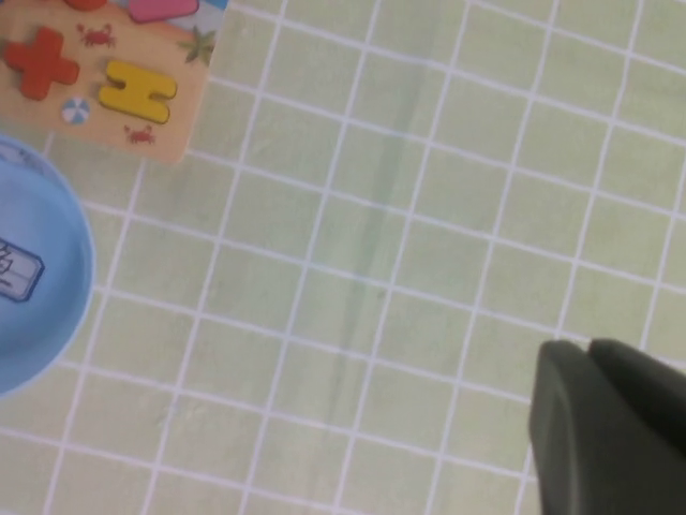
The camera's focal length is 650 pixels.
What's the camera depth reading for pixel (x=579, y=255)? 14.0 in
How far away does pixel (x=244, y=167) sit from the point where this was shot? 13.6 in
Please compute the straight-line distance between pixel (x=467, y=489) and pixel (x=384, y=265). 5.0 in
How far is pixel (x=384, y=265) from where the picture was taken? 13.7 in
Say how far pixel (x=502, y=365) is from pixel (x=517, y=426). 1.3 in
